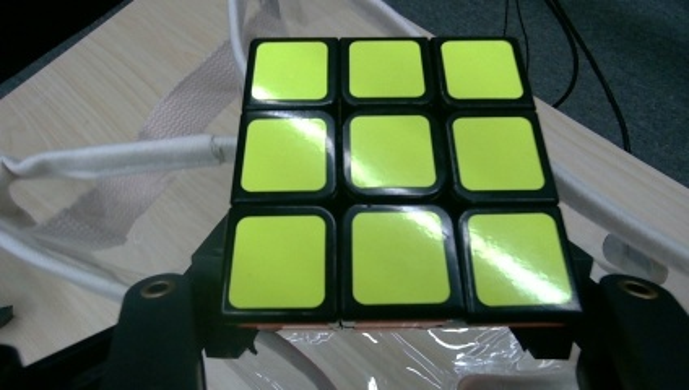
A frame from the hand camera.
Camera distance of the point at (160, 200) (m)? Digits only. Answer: 0.312
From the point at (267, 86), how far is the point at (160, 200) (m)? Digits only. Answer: 0.274
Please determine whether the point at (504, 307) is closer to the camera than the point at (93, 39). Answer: yes
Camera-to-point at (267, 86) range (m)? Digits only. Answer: 0.083
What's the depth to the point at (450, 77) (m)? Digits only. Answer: 0.083
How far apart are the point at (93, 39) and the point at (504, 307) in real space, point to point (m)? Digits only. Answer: 0.474
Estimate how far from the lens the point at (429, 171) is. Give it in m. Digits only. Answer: 0.074
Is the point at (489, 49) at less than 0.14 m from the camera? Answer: yes
